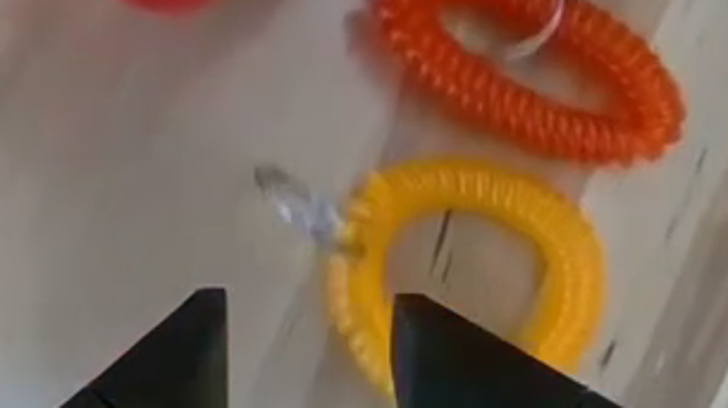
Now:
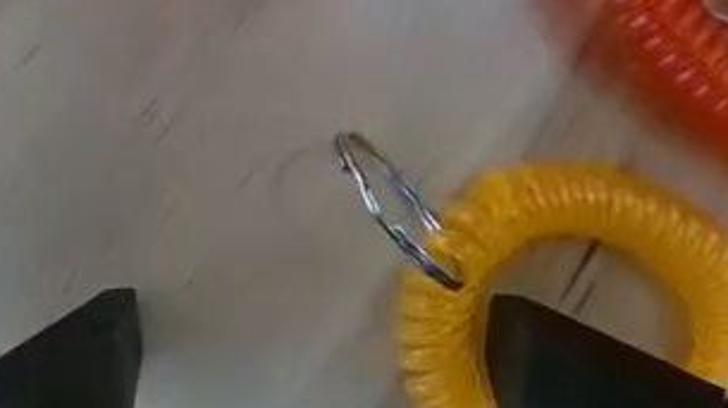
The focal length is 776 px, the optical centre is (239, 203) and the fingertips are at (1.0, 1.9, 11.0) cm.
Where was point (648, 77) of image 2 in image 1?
[448, 100]
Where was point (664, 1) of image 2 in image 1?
[436, 53]
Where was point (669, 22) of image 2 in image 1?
[442, 66]
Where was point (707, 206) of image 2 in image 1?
[523, 176]
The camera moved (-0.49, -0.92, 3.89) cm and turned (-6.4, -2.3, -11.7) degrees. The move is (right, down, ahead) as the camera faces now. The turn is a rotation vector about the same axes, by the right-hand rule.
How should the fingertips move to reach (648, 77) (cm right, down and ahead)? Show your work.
Same point in image 1: (448, 100)
Lens distortion: small
Corrected for the turn = (448, 100) rotated by (6.4, 2.3, 11.7) degrees = (512, 58)
Disparity in x = 512 - 648 = -136 px
Pixels from centre = 512 - 239 = 273 px
Depth = (focal length * move right - pixels from centre * move ahead) / disparity = (776 * (-0.49) - 273 * 3.89) / (-136) = (-380.24 - 1061.97) / (-136) = -1442.21 / (-136) = 10.6 cm
Right of the camera = (x - centre x) * depth / focal length = (648 - 239) * 10.6 / 776 = 5.6 cm
Down from the camera = (y - centre y) * depth / focal length = (77 - 203) * 10.6 / 776 = -1.7 cm
From the fingertips = (right, down, depth) - fingertips = (5.6, -1.7, 10.6) - (1.0, 1.9, 11.0) = (4.6, -3.6, -0.4) cm
Would closing now pinch that exact spot? no
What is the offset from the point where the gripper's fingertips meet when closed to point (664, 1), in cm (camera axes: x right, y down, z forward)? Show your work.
Same point in image 1: (436, 53)
Lens distortion: small
Corrected for the turn = (436, 53) rotated by (6.4, 2.3, 11.7) degrees = (511, 8)
Disparity in x = 511 - 664 = -153 px
Pixels from centre = 511 - 239 = 272 px
Depth = (focal length * move right - pixels from centre * move ahead) / disparity = (776 * (-0.49) - 272 * 3.89) / (-153) = (-380.24 - 1058.08) / (-153) = -1438.32 / (-153) = 9.4 cm
Right of the camera = (x - centre x) * depth / focal length = (664 - 239) * 9.4 / 776 = 5.1 cm
Down from the camera = (y - centre y) * depth / focal length = (1 - 203) * 9.4 / 776 = -2.4 cm
From the fingertips = (right, down, depth) - fingertips = (5.1, -2.4, 9.4) - (1.0, 1.9, 11.0) = (4.1, -4.3, -1.6) cm
Would closing now pinch that exact spot? no
